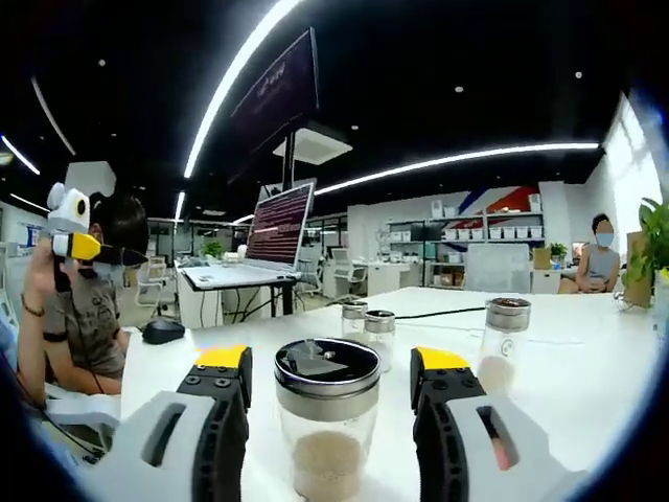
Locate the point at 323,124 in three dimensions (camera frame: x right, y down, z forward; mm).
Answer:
(-130, -1739, 2711)

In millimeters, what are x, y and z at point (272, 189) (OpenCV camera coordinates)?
(-543, -541, 1876)

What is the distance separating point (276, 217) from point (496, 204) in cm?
527.2

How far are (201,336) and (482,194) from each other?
18.758 feet

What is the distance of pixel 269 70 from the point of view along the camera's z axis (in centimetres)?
57.1

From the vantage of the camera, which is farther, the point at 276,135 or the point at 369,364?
the point at 276,135

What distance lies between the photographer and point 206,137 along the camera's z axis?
2.591m

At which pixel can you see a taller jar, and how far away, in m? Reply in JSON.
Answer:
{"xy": [502, 335], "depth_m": 0.162}

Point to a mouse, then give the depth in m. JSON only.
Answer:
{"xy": [164, 331], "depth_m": 0.316}

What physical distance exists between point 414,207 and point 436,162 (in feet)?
7.058

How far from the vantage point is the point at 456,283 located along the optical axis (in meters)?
4.340

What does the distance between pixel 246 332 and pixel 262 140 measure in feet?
1.826

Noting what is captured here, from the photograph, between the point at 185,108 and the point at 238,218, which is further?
the point at 238,218

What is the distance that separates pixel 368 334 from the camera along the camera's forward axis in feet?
0.963

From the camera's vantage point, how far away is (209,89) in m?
1.708

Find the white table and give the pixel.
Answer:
[585, 377]

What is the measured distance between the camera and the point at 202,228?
14.644ft

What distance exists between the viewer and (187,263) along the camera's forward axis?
2.044 meters

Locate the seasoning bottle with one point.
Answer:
(327,418)

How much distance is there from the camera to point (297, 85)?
1.524 ft

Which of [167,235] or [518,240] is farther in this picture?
[167,235]
